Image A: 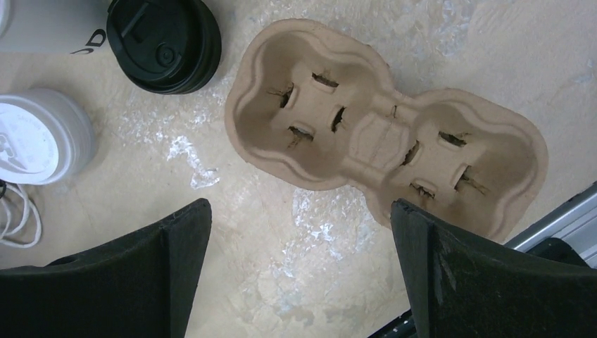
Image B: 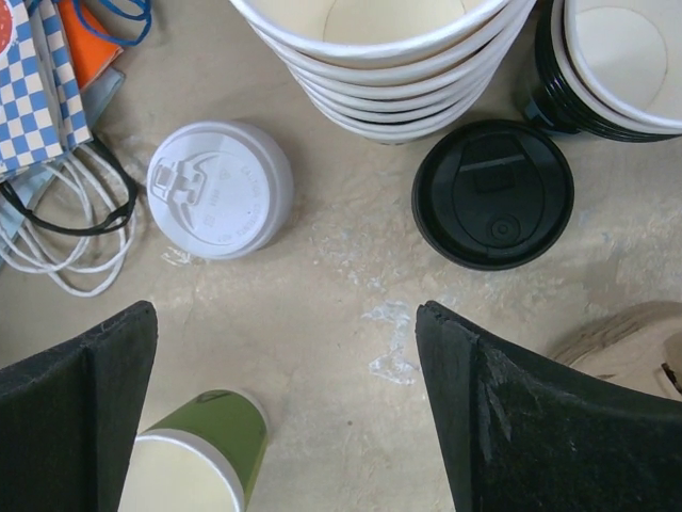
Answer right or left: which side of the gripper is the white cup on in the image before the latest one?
left
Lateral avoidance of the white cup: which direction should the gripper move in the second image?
left
